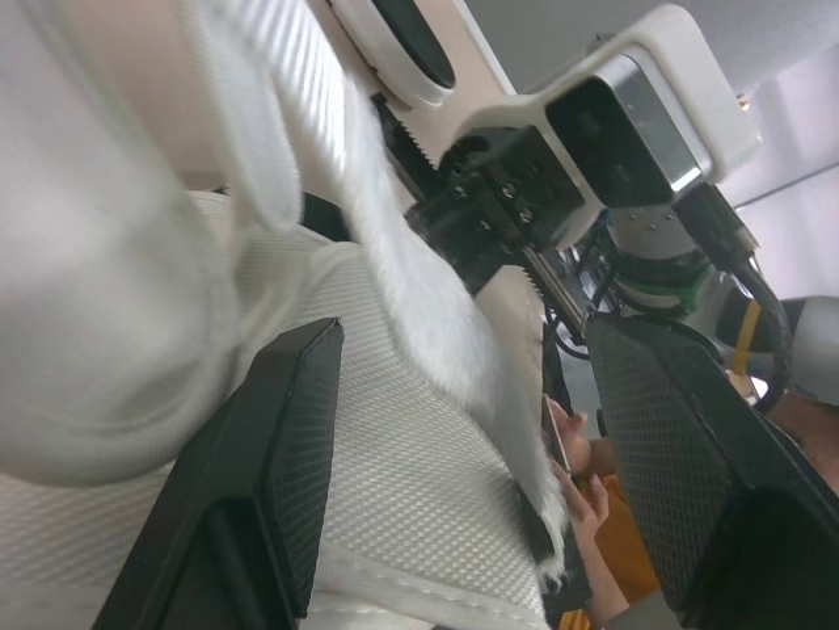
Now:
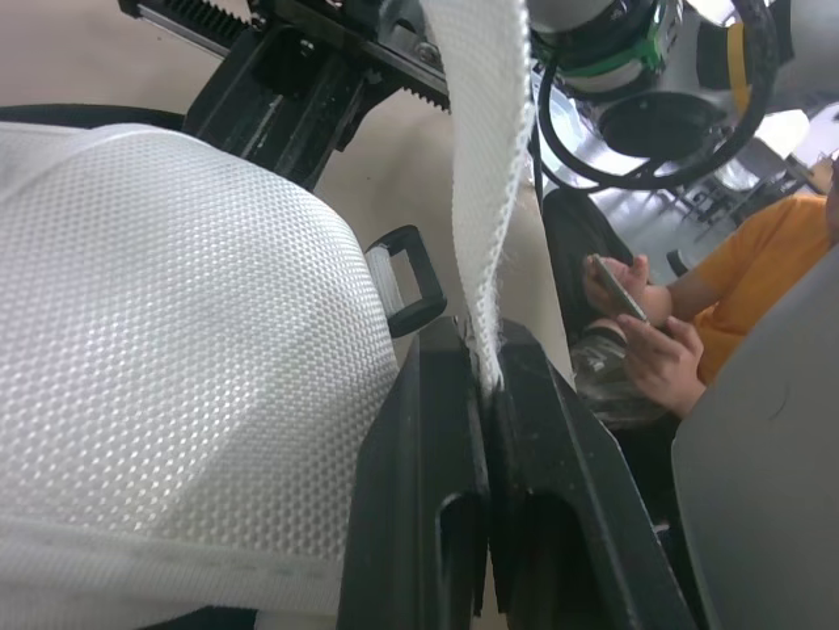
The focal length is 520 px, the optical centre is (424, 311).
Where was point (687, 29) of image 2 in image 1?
[721, 291]
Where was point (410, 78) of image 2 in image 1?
[550, 283]
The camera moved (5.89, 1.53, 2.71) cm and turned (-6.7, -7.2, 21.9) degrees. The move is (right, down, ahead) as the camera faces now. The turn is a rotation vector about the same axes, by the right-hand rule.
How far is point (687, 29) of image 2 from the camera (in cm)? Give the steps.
Match in image 1: (721, 291)
Lens distortion: small
Without the rotation = (721, 291) rotated by (6.7, 7.2, -21.9) degrees = (777, 91)
Shift in x = 777 - 687 = 90 px
Pixels from centre = 777 - 424 = 353 px
Depth = (focal length * move right - pixels from centre * move ahead) / shift = (520 * 5.89 - 353 * 2.71) / 90 = (3062.8 - 956.63) / 90 = 2106.17 / 90 = 23.4 cm
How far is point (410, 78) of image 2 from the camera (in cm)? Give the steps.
Match in image 1: (550, 283)
Lens distortion: small
Without the rotation = (550, 283) rotated by (6.7, 7.2, -21.9) degrees = (590, 160)
Shift in x = 590 - 410 = 180 px
Pixels from centre = 590 - 424 = 166 px
Depth = (focal length * move right - pixels from centre * move ahead) / shift = (520 * 5.89 - 166 * 2.71) / 180 = (3062.8 - 449.86) / 180 = 2612.94 / 180 = 14.5 cm
